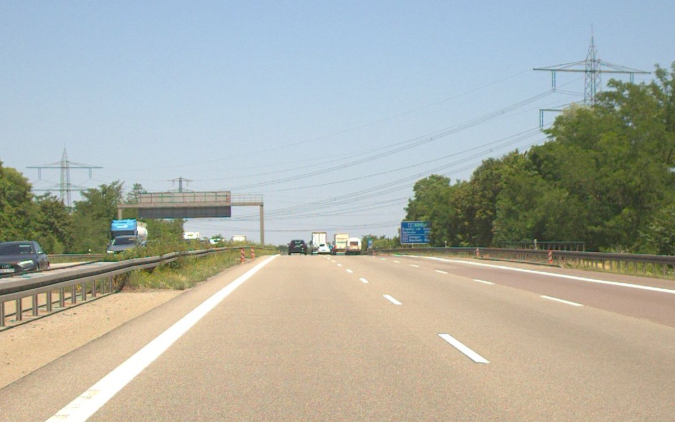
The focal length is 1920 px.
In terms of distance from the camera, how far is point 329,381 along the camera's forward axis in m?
19.2

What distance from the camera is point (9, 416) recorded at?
15416 mm

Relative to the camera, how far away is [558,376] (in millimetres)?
20163

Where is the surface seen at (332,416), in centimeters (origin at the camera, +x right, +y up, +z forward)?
(-4, -165, 1548)

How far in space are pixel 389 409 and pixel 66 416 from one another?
106 inches

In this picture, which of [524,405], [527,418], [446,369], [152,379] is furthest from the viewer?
[446,369]

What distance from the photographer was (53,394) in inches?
689

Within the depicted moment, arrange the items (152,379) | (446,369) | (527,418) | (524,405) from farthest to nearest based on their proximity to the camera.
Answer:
(446,369), (152,379), (524,405), (527,418)

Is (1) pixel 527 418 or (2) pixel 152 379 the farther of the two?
(2) pixel 152 379

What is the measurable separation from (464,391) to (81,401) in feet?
11.9

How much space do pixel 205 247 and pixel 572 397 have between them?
186ft

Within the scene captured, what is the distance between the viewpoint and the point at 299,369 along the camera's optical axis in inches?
806

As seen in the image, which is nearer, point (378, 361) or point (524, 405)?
point (524, 405)

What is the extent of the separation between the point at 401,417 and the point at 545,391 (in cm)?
296

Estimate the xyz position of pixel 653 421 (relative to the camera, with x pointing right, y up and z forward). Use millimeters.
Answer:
(2540, -1677, 15394)

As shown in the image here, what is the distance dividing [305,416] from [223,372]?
4735mm

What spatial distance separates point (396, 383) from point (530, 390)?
135 cm

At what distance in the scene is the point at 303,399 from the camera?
1714 cm

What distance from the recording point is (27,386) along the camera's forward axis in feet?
59.6

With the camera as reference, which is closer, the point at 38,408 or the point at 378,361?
the point at 38,408

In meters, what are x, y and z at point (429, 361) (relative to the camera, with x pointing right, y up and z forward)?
(1.06, -1.72, 22.15)

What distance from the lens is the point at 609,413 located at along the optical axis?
52.7ft

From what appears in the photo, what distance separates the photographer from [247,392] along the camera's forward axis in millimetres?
17879
